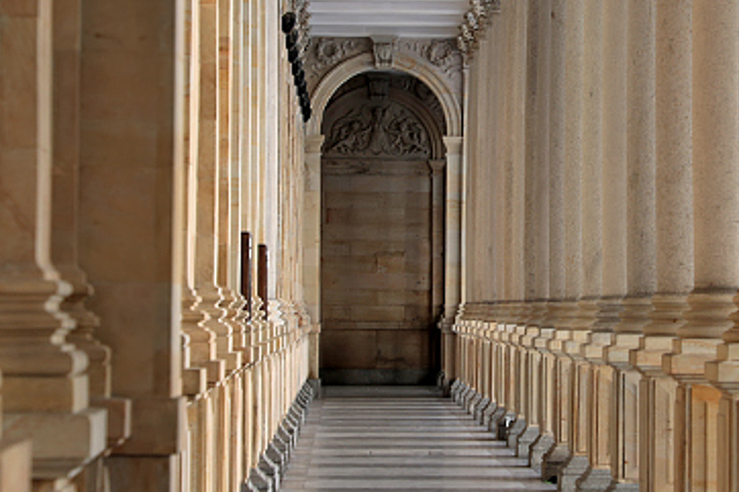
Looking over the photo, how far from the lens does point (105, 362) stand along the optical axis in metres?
8.98

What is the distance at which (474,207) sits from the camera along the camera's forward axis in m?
52.3

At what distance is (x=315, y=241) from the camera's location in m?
57.6

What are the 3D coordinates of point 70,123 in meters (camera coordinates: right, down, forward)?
(-1.40, -0.58, 9.35)

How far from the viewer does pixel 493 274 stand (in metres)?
43.3

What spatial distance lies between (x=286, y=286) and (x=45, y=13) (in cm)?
2915

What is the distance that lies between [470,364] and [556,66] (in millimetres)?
19591

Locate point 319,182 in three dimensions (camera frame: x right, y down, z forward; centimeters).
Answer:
(-150, -191, 5958)

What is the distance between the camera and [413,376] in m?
61.8

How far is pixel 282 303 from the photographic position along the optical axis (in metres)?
34.5

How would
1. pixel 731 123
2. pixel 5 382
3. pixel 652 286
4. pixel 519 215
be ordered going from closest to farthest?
pixel 5 382 → pixel 731 123 → pixel 652 286 → pixel 519 215

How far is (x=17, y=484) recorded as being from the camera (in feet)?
19.1

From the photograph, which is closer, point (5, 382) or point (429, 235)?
point (5, 382)

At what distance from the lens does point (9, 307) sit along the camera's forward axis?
26.5ft

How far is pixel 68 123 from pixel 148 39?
1.83 feet

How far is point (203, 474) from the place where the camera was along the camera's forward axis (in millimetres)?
14228

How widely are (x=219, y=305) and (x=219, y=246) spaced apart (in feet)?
5.59

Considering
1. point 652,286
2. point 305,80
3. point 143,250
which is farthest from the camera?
point 305,80

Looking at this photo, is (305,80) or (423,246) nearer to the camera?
(305,80)

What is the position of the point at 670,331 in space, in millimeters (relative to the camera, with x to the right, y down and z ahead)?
(2748, 787, 17812)

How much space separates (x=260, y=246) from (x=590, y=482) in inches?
204

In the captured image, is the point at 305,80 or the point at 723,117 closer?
the point at 723,117

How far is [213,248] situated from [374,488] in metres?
9.61
